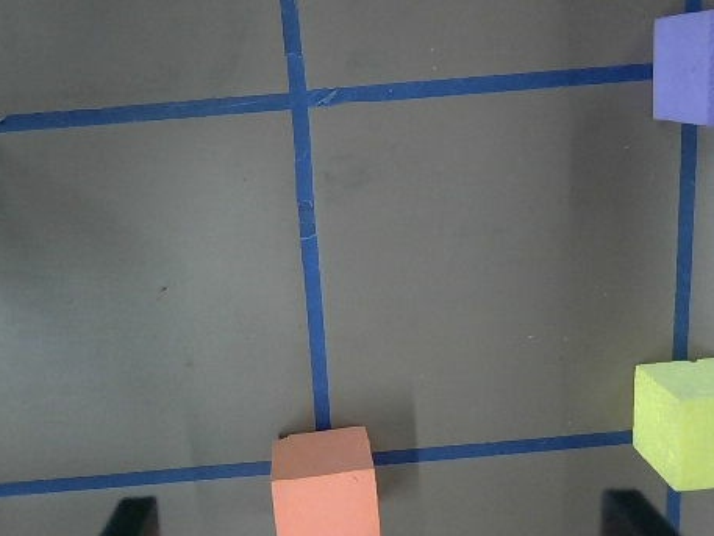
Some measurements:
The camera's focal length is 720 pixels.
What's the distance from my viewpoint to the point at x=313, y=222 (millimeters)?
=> 446 mm.
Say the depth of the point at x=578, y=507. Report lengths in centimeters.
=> Depth: 50.8 cm.
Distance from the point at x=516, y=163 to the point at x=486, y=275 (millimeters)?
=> Straight line: 73 mm.
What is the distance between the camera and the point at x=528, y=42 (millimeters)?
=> Somewhere near 428 mm.
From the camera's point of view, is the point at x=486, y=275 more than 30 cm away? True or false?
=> true
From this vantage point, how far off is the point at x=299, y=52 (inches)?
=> I'd say 16.5 in.
